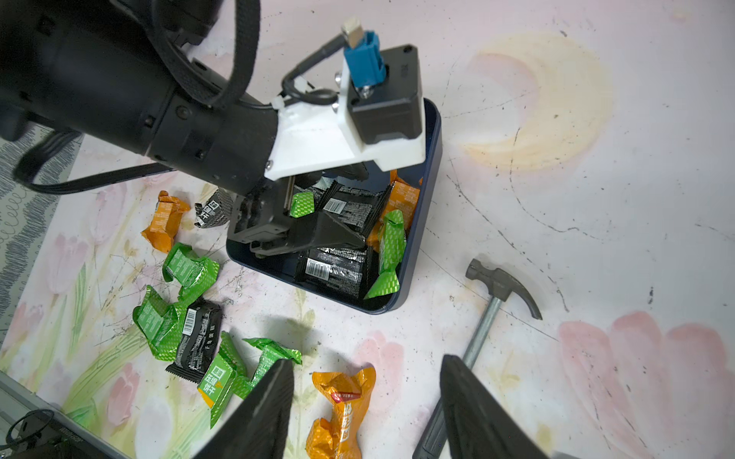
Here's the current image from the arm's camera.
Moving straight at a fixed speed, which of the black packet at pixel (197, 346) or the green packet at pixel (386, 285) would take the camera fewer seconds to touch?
The green packet
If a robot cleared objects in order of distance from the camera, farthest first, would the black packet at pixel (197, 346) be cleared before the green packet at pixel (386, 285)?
Yes
